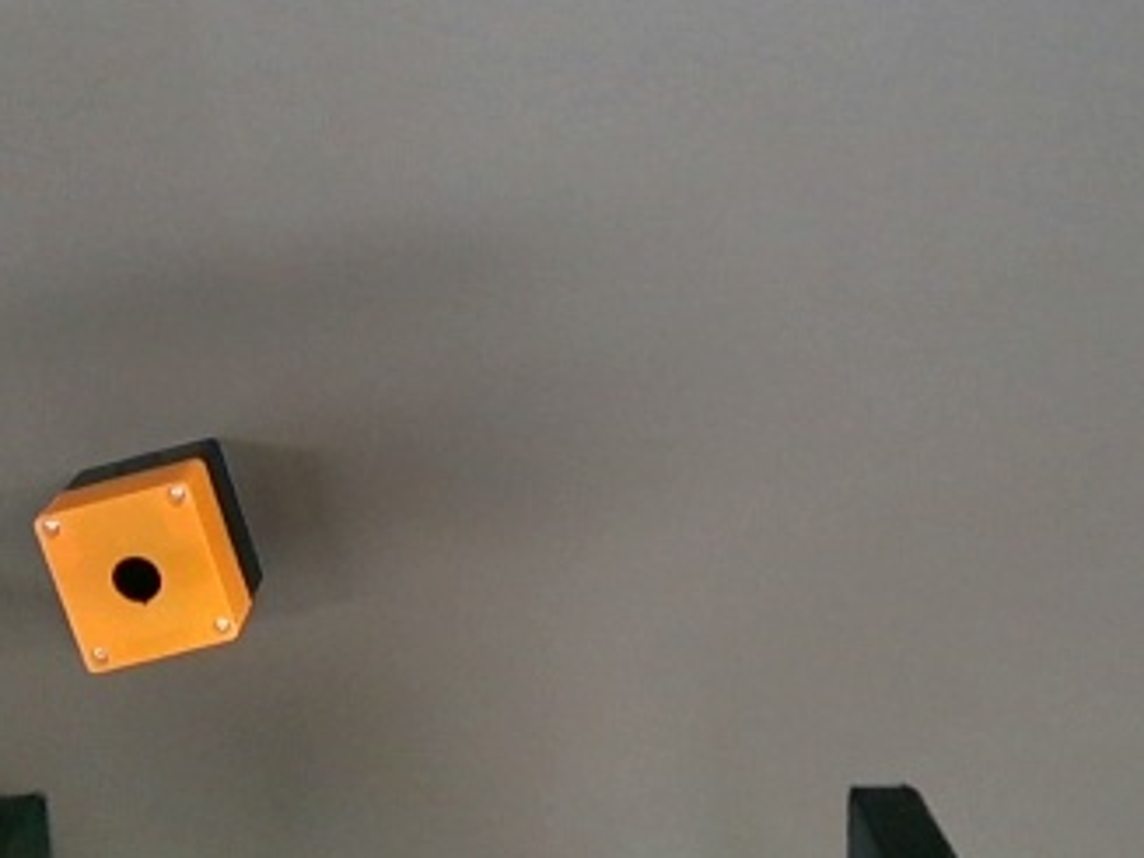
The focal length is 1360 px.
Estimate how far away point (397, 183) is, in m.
0.623
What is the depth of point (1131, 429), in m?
0.652
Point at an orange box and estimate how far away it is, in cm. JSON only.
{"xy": [148, 541], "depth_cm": 59.6}
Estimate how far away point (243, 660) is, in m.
0.678
